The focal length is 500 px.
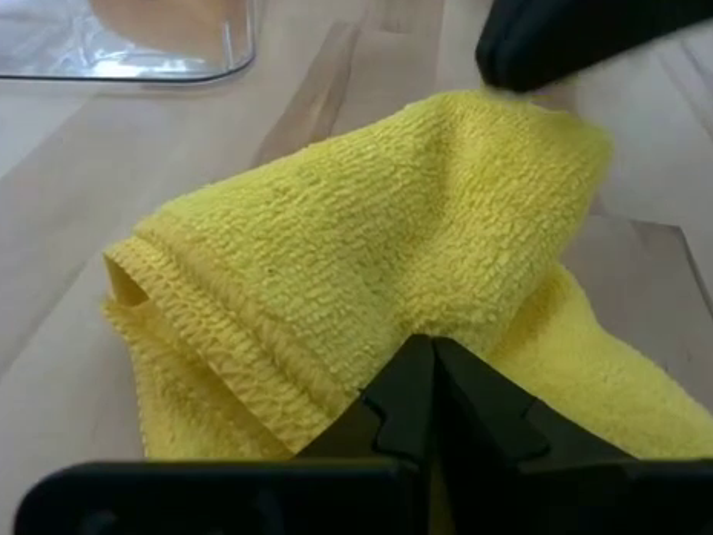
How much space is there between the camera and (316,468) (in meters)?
0.04

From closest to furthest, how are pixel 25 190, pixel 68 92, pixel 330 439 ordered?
1. pixel 330 439
2. pixel 25 190
3. pixel 68 92

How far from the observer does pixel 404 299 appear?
10.4 cm

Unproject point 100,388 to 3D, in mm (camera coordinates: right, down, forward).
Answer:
(-57, 27, 113)

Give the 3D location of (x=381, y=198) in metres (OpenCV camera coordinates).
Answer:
(0.006, -0.015, 0.110)

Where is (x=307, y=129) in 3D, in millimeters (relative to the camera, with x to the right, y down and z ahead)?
(-18, -51, 187)

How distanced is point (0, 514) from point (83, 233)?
0.08 m

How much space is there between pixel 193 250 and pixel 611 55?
0.09 m

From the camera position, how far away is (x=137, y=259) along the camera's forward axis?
102mm

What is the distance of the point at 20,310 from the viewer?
4.98 inches

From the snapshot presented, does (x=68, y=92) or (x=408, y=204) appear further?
(x=68, y=92)

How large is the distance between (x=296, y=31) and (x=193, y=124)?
9.3cm

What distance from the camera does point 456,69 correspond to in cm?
22.7

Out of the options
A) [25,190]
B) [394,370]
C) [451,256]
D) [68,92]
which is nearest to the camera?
[394,370]

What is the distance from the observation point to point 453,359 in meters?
0.09

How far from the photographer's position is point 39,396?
0.365 feet

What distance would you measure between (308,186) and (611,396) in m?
0.08

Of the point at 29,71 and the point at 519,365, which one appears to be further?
the point at 29,71

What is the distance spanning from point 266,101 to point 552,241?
0.443ft

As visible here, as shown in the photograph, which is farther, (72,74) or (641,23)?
(72,74)

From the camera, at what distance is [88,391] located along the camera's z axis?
0.368 feet

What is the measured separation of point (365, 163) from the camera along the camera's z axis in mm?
114
